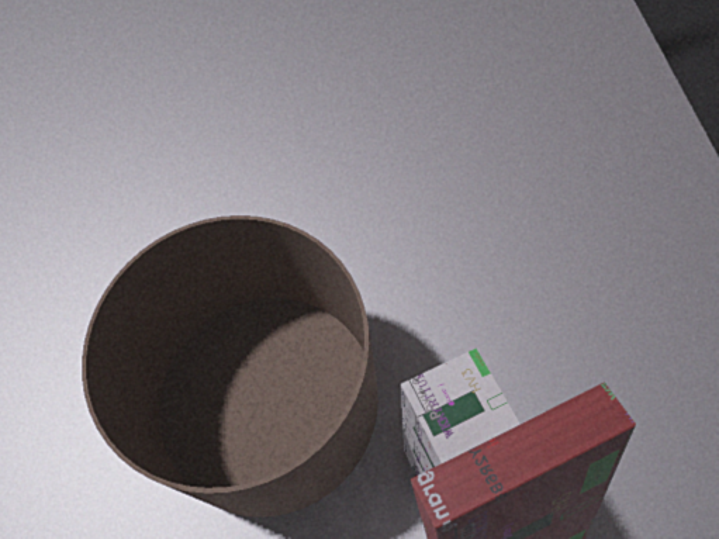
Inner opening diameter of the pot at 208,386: 16 cm
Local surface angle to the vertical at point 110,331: 0°
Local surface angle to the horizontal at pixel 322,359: 0°
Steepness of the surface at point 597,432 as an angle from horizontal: 11°
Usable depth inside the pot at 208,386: 13 cm
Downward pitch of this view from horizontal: 65°
